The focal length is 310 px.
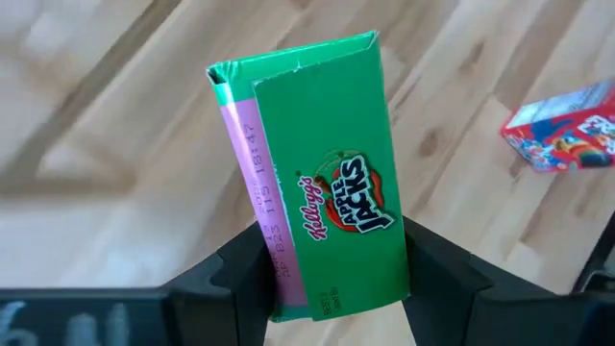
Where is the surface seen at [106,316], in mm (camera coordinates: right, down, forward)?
(-23, 16, 35)

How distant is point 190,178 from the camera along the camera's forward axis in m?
0.301

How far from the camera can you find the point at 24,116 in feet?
0.908

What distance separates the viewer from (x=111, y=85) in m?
0.292

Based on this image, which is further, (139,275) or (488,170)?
(488,170)

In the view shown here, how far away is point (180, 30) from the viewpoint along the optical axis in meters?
0.306

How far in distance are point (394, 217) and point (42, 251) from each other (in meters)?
0.330

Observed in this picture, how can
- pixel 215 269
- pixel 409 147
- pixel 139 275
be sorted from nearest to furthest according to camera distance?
pixel 215 269, pixel 139 275, pixel 409 147

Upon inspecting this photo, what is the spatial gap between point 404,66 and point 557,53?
0.214 meters

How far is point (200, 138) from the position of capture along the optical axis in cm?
30.5

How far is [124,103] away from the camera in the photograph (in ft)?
0.962

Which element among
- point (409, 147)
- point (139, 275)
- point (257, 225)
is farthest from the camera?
point (409, 147)

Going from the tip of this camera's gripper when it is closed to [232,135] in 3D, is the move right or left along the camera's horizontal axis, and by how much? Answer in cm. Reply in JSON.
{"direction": "left", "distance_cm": 2.9}

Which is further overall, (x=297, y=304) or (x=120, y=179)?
(x=120, y=179)

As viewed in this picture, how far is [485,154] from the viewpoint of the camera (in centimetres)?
36.3

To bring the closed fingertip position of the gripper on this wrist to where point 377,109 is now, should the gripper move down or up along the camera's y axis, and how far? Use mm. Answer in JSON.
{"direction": "up", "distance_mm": 34}

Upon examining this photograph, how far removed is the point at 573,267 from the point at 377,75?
0.456 m

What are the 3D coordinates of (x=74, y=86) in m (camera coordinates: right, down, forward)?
(-0.218, -0.082, 0.286)

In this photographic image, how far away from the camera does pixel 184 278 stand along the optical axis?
6.1 centimetres

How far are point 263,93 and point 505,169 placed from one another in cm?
38.5

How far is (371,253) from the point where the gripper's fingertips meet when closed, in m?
0.031

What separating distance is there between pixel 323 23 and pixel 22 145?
310 mm

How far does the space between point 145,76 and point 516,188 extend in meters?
0.426

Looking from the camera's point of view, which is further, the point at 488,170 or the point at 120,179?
the point at 488,170

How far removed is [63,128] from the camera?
0.926 feet

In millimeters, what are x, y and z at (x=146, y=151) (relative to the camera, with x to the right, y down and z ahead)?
(-155, -23, 295)

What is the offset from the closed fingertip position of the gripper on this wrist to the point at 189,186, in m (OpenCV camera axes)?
(-0.126, -0.008, 0.191)
